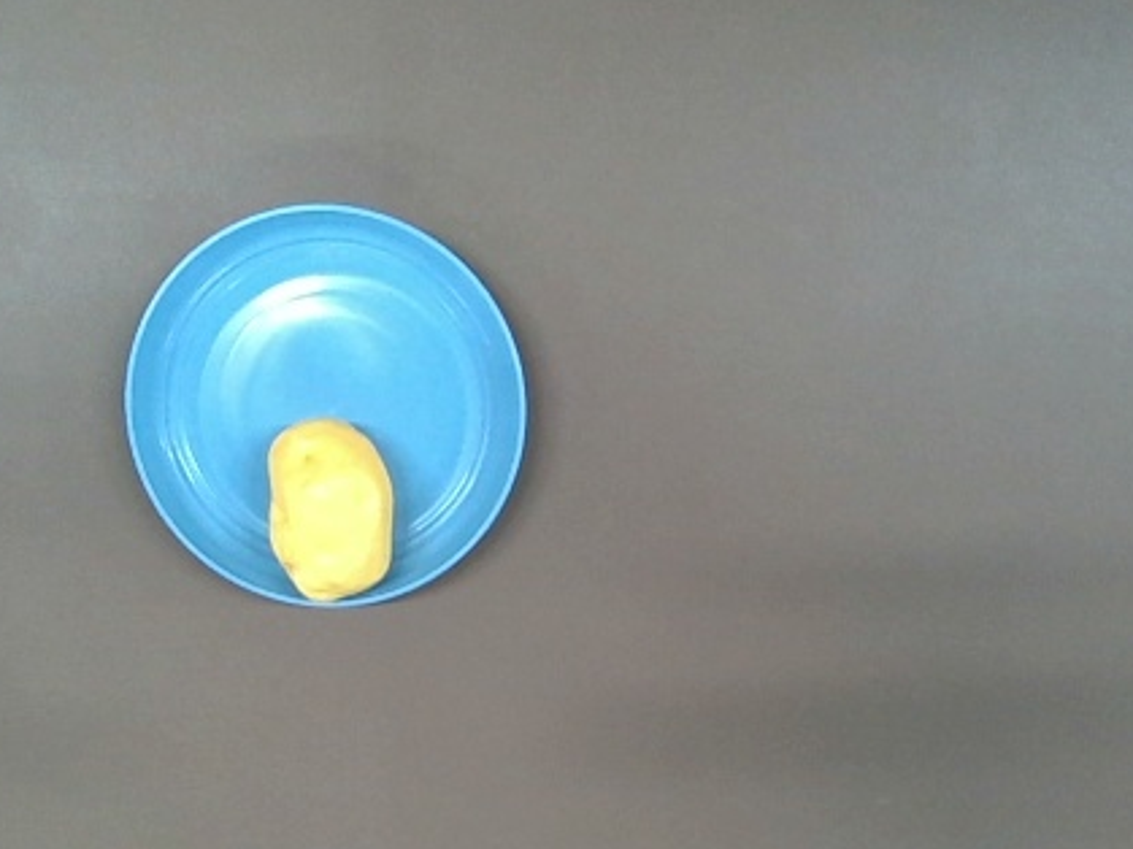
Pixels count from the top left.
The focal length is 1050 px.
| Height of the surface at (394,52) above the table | 0.0 cm. |
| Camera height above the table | 55.0 cm. |
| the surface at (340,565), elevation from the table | 5.0 cm. |
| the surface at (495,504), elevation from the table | 2.0 cm. |
